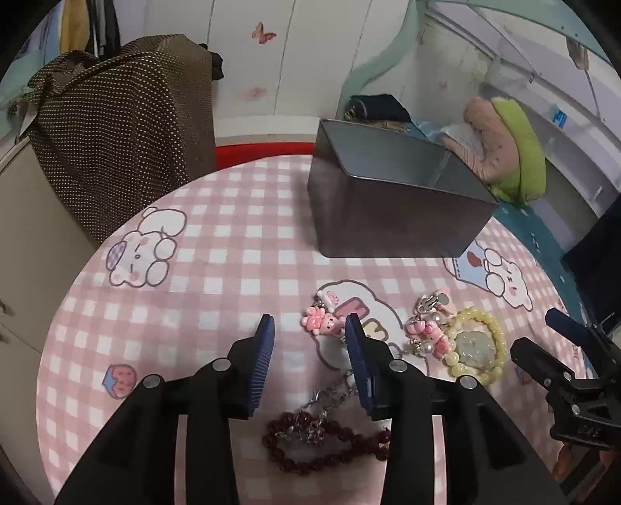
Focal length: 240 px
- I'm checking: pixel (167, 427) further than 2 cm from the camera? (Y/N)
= Y
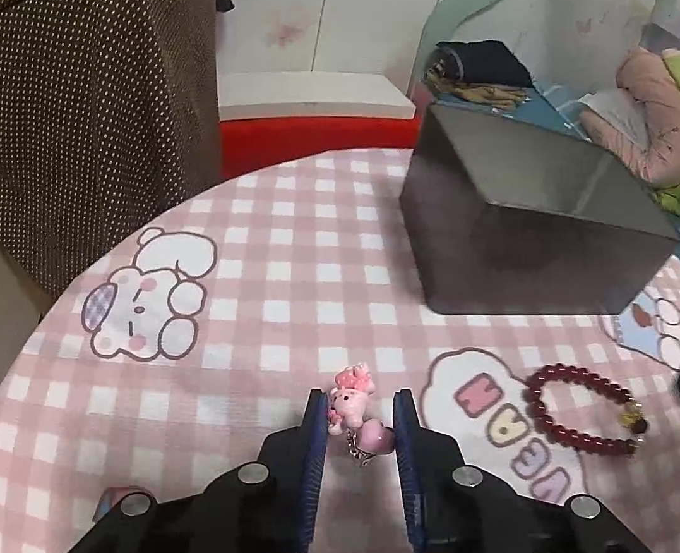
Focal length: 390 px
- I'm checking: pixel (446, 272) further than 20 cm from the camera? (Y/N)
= N
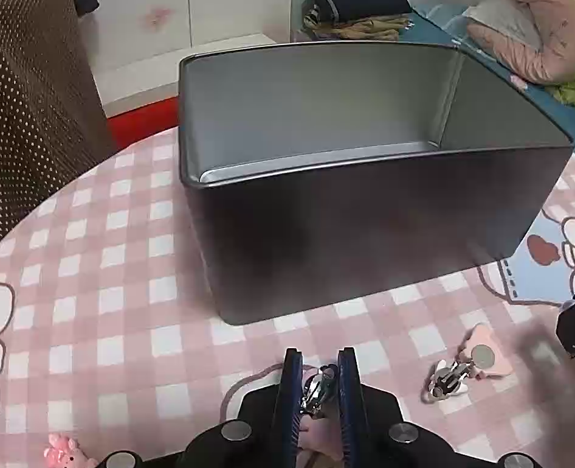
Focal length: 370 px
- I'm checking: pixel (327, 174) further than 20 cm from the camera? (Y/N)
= N
